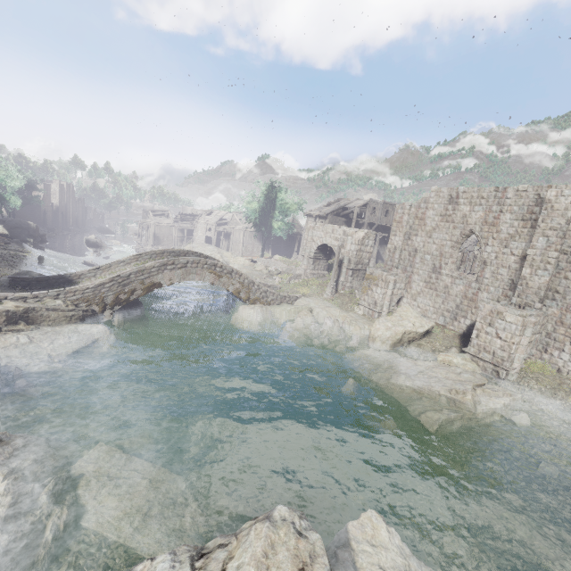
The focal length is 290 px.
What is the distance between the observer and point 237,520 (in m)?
7.84

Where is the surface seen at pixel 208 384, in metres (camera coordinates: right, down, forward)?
(-3.84, 4.91, 14.22)

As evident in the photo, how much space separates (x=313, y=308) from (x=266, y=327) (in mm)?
4790

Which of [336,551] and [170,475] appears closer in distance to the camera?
[336,551]

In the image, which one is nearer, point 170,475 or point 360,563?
point 360,563

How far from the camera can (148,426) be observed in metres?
10.6

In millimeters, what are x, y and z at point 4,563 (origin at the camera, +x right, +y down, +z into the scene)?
(-5448, 5396, 5543)

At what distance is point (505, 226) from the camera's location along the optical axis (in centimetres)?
1759

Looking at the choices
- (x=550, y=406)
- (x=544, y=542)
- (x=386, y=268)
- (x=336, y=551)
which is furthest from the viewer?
(x=386, y=268)

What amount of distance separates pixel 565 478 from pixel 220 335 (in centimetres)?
1766

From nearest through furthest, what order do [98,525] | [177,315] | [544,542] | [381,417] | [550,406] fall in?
1. [98,525]
2. [544,542]
3. [381,417]
4. [550,406]
5. [177,315]

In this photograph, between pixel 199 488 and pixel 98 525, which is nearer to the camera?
pixel 98 525

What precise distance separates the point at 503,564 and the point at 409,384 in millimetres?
7177

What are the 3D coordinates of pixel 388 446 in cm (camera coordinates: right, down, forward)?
(402, 628, 1112)

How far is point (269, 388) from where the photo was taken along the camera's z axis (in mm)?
14406

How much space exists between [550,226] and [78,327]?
85.1ft

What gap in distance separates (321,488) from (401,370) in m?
7.99

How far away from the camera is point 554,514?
8727mm

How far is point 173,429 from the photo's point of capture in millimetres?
10883

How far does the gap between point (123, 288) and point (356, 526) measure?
56.1ft

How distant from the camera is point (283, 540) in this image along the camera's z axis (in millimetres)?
4324

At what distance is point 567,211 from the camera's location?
15.0 metres

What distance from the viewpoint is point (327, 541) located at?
7602 mm
